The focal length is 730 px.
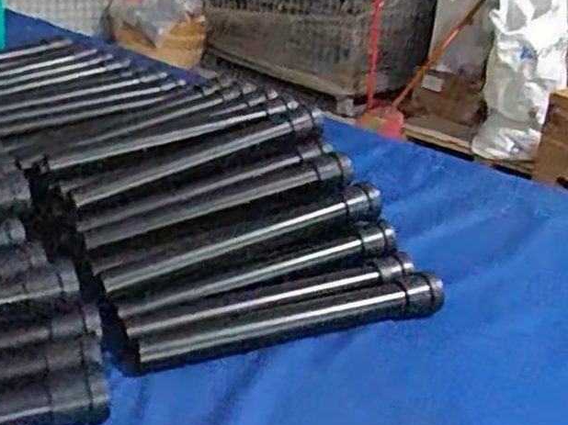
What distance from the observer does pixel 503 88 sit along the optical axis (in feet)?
8.478

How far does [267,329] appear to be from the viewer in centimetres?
53.8

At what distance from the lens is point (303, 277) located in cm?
59.1

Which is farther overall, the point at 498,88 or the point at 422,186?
the point at 498,88

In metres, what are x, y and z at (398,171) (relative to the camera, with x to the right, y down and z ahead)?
(0.143, -0.052, 0.903)

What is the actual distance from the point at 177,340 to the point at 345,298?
0.135 m

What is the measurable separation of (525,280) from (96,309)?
0.391 m

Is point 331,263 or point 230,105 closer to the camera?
point 331,263

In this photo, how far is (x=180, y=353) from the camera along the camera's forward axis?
0.510m

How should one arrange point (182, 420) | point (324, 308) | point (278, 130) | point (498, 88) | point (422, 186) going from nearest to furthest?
point (182, 420)
point (324, 308)
point (278, 130)
point (422, 186)
point (498, 88)

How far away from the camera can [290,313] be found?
0.551 m

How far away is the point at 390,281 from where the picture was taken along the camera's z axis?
59.5 centimetres

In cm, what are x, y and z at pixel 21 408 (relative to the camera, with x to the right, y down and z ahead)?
(-15.3, 11.4, 43.5)

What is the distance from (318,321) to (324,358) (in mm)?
32

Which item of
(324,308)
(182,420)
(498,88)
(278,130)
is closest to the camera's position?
(182,420)

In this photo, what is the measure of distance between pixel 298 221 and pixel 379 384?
160mm

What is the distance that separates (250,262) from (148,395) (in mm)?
148

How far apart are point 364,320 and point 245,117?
0.247 m

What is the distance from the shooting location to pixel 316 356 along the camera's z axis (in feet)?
1.748

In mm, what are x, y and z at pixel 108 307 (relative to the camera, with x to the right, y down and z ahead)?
(-126, 68, 530)

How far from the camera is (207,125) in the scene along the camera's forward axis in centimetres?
70.3

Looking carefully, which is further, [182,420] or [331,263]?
[331,263]

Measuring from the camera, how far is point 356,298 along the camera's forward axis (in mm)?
570
